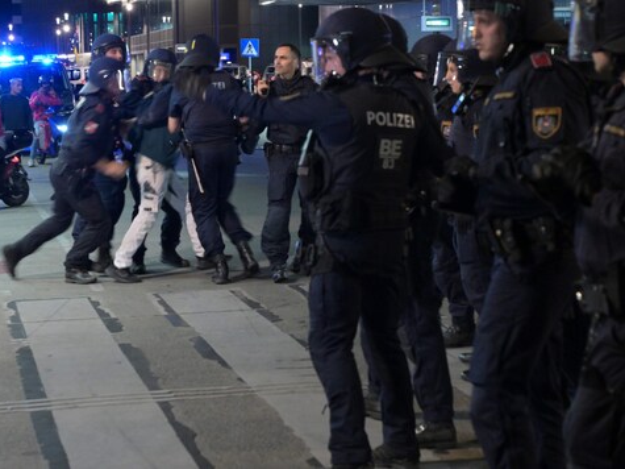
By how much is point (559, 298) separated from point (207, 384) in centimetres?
320

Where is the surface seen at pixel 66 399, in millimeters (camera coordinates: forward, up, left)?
(6976, -950, 1414)

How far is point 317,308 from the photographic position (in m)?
5.35

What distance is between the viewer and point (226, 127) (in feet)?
35.2

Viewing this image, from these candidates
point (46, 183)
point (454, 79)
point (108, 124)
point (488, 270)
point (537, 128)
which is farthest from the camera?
point (46, 183)

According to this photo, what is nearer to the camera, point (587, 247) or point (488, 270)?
point (587, 247)

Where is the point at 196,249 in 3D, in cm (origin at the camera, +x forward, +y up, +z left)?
(1147, -14, 110)

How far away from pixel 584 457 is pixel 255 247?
9.13 m

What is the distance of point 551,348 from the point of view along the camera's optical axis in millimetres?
4955

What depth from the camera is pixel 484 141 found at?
485 cm

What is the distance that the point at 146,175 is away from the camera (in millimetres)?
10952

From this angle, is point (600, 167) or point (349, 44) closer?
point (600, 167)

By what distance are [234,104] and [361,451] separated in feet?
5.41

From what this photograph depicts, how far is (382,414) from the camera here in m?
5.62

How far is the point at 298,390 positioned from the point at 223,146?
4042mm

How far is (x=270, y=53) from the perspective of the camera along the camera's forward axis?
77105 mm

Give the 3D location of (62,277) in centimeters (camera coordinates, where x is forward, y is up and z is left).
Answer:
(1111, -39, 229)

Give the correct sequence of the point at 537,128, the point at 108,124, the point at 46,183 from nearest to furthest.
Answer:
the point at 537,128
the point at 108,124
the point at 46,183

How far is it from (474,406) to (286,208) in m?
6.61

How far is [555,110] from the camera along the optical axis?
15.2 feet

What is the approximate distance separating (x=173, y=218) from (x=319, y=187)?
6508mm

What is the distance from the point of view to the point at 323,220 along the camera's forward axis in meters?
5.33
